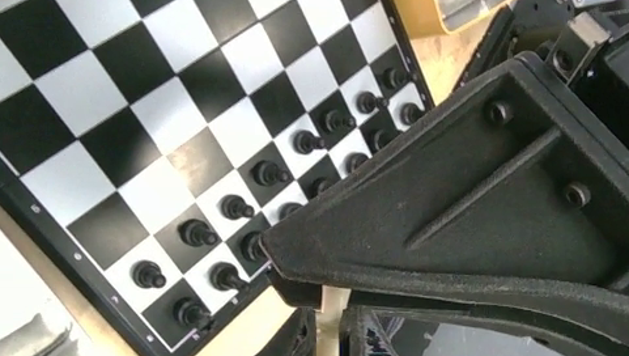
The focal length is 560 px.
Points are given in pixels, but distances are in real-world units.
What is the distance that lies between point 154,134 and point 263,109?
70 millimetres

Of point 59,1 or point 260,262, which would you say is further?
point 260,262

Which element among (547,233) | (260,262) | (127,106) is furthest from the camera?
(260,262)

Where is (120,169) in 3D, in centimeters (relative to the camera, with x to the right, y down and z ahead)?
(-10.2, -0.4, 31.0)

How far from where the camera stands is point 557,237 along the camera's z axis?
139mm

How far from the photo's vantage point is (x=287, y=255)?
143 mm

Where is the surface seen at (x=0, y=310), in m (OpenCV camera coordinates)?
(-0.157, 0.068, 0.293)

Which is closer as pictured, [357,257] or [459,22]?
[357,257]

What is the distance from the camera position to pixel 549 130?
13.7 cm

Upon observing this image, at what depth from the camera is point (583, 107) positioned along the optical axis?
137 mm

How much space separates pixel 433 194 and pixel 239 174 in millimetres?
218

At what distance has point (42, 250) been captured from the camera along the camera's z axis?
0.29 m

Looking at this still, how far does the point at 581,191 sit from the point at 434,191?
0.04 meters

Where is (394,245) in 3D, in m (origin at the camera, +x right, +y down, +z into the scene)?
(0.021, 0.017, 0.141)

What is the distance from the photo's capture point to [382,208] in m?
0.14

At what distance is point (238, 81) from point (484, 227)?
23.3 centimetres

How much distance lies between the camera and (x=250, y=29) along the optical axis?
348mm

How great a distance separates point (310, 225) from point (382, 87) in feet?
0.93

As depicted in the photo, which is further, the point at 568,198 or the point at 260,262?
the point at 260,262

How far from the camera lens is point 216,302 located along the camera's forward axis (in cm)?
34.8

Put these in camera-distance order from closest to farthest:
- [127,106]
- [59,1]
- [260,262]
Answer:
[59,1], [127,106], [260,262]

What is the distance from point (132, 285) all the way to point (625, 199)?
265mm

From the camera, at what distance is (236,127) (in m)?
0.35
